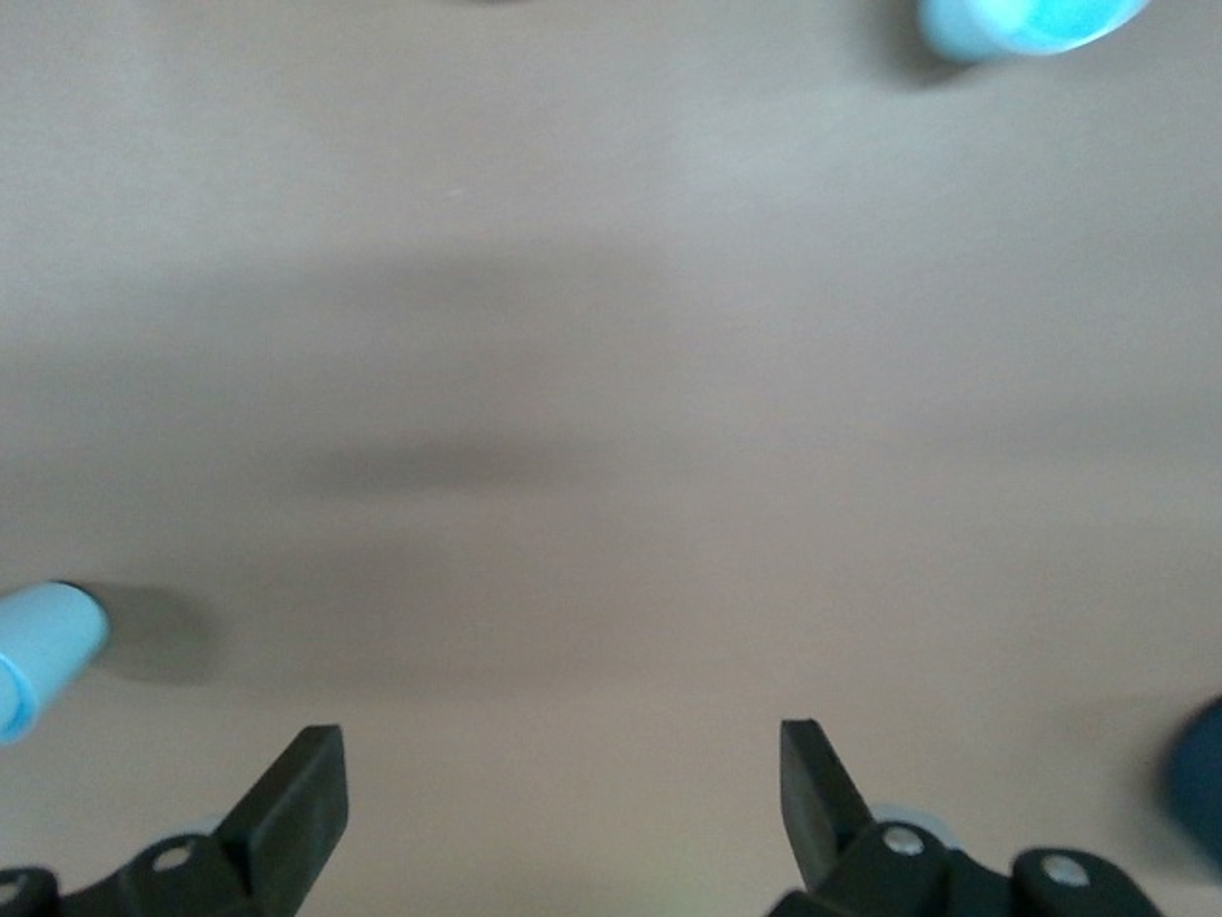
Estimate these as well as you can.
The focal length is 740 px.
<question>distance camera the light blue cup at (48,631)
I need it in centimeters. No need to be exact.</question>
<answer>Along the camera's viewing axis, the light blue cup at (48,631) is 45 centimetres out.</answer>
